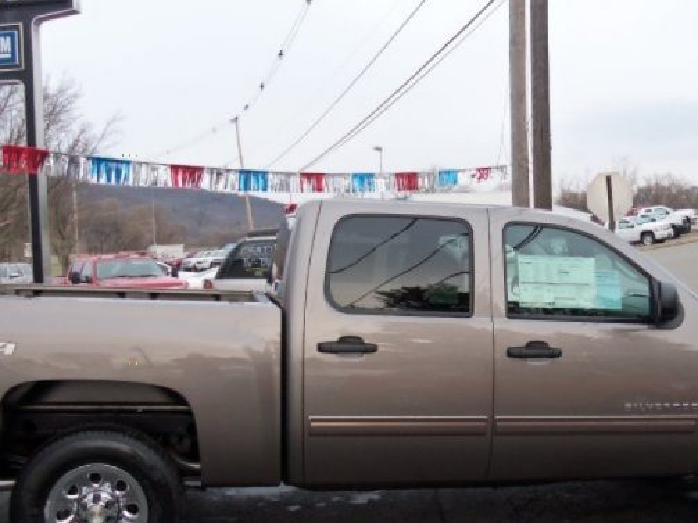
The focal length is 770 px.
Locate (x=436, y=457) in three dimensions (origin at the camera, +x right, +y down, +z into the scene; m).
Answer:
(0.45, 1.00, 3.89)

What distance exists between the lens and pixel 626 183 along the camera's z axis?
465 inches

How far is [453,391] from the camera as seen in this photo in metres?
3.85

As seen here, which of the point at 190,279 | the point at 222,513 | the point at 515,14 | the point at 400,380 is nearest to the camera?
the point at 400,380

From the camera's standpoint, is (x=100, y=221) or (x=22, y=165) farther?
(x=100, y=221)

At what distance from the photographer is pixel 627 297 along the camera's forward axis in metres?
4.05

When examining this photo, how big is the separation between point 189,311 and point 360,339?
0.85 meters

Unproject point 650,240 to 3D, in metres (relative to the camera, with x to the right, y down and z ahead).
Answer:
(16.53, -1.14, 41.45)

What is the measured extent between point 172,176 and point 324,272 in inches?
442

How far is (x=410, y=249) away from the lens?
4.10 metres

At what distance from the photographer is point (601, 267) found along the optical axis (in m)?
4.08

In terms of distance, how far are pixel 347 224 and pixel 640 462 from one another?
6.61 feet

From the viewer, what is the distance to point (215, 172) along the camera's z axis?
15.3 metres

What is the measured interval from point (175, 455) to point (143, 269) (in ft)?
46.1

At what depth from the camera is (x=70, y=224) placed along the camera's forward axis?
48.3 m

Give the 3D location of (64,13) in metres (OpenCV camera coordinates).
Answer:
(-4.85, -4.24, 13.78)

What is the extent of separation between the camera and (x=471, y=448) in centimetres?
389

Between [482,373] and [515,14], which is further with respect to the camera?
[515,14]

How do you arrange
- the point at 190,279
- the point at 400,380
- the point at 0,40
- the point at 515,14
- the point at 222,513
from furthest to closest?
the point at 190,279, the point at 0,40, the point at 515,14, the point at 222,513, the point at 400,380

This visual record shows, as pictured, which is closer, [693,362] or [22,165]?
[693,362]

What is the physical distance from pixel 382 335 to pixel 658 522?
2194 millimetres

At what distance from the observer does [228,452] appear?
3846mm

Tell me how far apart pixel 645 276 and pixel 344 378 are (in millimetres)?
1692
